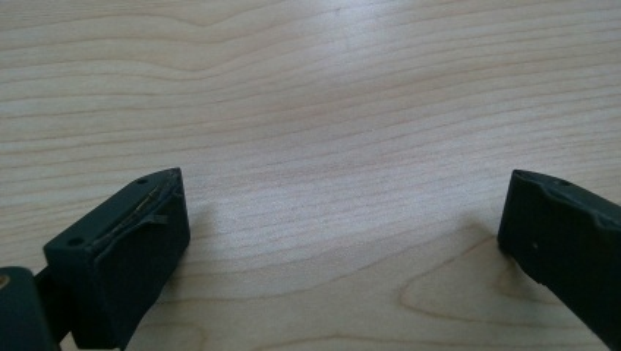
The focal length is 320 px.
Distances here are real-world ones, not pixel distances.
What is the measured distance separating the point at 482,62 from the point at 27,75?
183mm

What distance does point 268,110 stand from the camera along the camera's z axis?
0.118 metres

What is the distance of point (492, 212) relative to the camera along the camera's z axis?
0.332 ft

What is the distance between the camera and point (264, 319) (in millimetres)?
89

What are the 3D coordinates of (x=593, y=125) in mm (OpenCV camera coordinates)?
(103, -18, 114)

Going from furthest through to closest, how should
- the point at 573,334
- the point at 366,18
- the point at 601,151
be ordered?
the point at 366,18, the point at 601,151, the point at 573,334

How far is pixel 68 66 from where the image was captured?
0.420 feet

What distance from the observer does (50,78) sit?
0.126m

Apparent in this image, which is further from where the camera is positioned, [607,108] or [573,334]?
[607,108]

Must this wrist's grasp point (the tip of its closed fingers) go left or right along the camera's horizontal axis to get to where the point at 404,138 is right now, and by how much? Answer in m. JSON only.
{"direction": "right", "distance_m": 0.023}

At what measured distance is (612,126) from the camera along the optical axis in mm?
113

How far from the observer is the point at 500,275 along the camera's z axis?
0.305ft

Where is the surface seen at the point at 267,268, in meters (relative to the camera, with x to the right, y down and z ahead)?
(-0.013, 0.028, 0.095)

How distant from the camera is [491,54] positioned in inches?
5.03

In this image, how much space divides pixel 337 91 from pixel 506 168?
0.065m

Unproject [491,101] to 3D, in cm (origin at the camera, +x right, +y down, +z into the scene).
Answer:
(6.9, -2.8, 11.9)

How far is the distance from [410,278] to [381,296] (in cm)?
1.0

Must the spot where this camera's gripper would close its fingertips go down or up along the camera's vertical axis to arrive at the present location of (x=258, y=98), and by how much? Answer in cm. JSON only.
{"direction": "up", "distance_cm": 3.6}

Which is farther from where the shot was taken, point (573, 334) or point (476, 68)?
point (476, 68)

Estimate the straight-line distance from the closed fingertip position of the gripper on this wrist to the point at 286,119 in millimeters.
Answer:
33

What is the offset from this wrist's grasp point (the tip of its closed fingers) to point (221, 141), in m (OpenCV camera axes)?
(-0.042, -0.019, 0.001)

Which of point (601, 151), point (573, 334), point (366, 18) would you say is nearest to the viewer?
point (573, 334)

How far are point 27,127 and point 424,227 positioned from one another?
14.6cm

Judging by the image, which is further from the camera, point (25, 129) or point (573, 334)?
point (25, 129)

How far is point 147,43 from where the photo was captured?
133 millimetres

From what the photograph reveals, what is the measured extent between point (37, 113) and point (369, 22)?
13.7 cm
